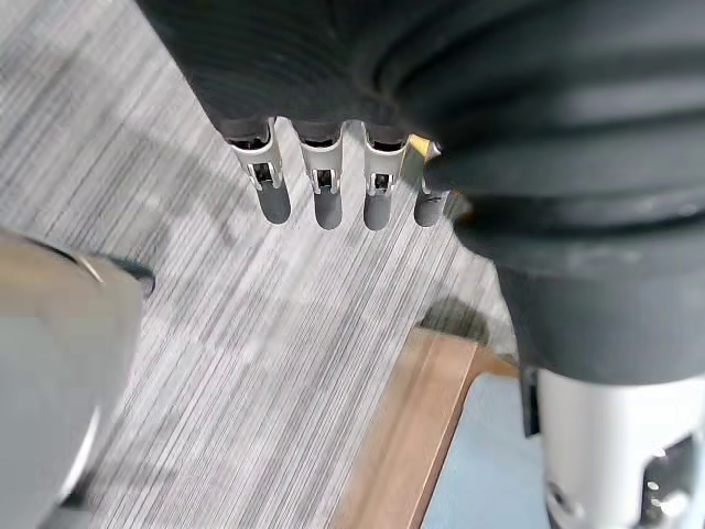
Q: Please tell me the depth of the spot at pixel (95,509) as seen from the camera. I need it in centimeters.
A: Somewhere near 49.4 centimeters.
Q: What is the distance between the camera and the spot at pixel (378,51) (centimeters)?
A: Roughly 5.6 centimeters from the viewpoint.
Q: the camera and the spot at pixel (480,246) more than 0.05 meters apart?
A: Yep.
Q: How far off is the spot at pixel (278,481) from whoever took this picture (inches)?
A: Roughly 24.5 inches.
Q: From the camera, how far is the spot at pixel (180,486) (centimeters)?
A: Somewhere near 54.9 centimeters.
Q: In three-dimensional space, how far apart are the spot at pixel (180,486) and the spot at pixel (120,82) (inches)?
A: Roughly 24.8 inches.
